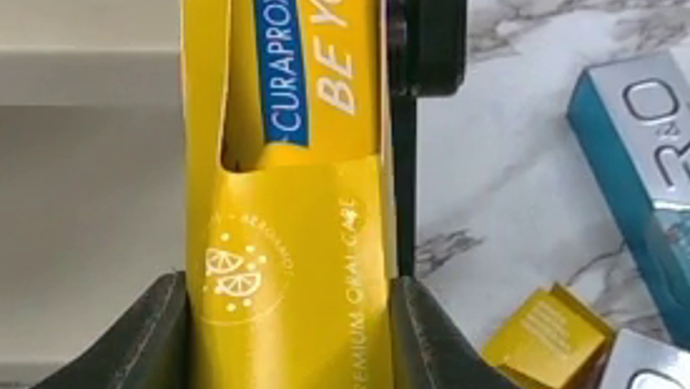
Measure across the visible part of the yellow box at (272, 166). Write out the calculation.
Actual span ≈ 3.0 cm
Opposite edges: (186, 166), (390, 166)
Apparent span = 390 - 186 = 204 px
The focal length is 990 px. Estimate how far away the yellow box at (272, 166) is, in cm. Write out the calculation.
Distance from the camera = focal length · actual span / apparent span = 990 · 3.0 / 204 = 14.6 cm
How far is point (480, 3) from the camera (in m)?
0.566
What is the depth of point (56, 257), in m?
0.445
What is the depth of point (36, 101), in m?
0.257
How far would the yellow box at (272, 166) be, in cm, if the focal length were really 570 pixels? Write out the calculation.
Distance from the camera = focal length · actual span / apparent span = 570 · 3.0 / 204 = 8.4 cm
